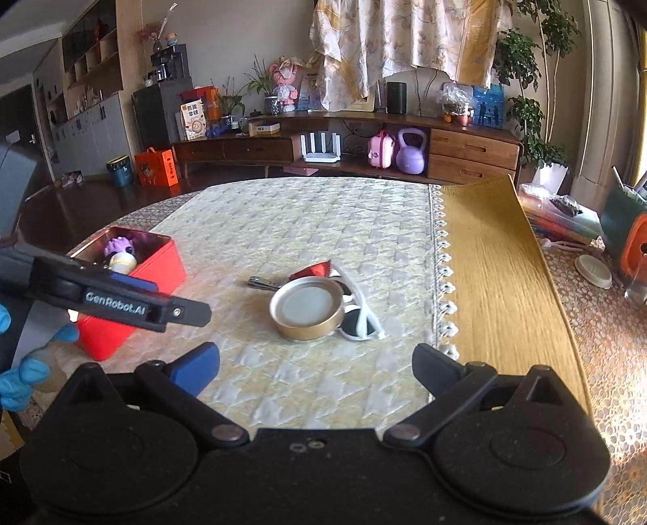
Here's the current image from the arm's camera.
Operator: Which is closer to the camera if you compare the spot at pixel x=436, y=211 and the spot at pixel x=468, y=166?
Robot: the spot at pixel x=436, y=211
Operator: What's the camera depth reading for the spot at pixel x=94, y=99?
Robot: ~8 feet
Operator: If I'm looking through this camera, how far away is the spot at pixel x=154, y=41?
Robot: ~6 feet
